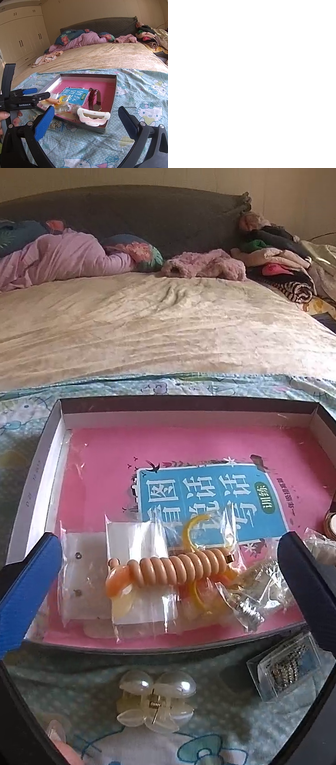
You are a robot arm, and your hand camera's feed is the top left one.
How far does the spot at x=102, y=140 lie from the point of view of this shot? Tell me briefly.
Around 15.4 cm.
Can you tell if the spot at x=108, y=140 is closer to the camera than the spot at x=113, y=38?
Yes.
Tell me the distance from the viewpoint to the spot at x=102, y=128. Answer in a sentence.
I'd estimate 14.5 cm.
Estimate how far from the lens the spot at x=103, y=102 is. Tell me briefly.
Around 24.7 cm.
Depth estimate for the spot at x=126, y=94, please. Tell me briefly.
Roughly 25.0 cm.
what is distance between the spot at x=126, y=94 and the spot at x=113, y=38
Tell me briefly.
About 135.5 cm, straight-line.
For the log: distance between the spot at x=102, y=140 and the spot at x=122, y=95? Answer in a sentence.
I'd say 16.2 cm.
